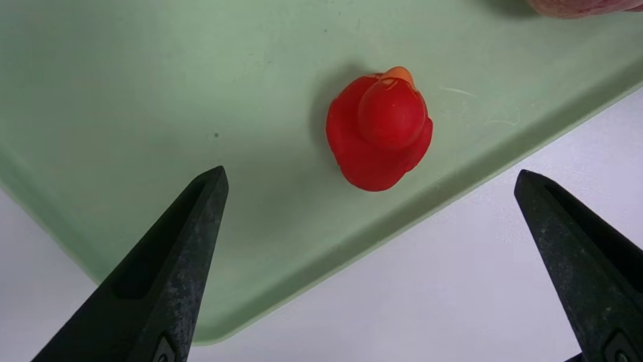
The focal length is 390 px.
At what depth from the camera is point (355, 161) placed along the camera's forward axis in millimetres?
162

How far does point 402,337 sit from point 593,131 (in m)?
0.15

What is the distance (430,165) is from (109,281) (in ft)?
0.49

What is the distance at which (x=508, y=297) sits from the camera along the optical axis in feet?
0.69

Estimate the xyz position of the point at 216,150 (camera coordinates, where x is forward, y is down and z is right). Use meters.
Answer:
(0.184, -0.014, -0.049)

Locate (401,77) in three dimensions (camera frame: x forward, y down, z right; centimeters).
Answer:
(15.7, -4.2, 3.3)

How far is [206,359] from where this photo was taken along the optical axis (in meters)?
0.22

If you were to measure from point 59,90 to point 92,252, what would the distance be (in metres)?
0.08

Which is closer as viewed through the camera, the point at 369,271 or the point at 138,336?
the point at 138,336

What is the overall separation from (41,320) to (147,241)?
0.17m

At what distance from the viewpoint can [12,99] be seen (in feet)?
0.58

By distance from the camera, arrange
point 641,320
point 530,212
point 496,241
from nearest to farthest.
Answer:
point 641,320, point 530,212, point 496,241

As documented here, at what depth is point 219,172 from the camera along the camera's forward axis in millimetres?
116

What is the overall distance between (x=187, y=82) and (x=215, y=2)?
0.117ft

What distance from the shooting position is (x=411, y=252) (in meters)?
0.20

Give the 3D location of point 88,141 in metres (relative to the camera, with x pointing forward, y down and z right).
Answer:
(0.181, -0.018, -0.106)

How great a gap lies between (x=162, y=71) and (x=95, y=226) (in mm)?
83

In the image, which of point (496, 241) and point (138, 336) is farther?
point (496, 241)

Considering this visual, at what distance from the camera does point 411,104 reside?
0.14 metres

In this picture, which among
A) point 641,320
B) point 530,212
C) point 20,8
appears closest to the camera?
point 641,320

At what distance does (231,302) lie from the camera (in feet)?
0.68

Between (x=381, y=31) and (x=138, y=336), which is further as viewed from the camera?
(x=381, y=31)

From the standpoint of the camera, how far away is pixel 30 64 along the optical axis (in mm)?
172
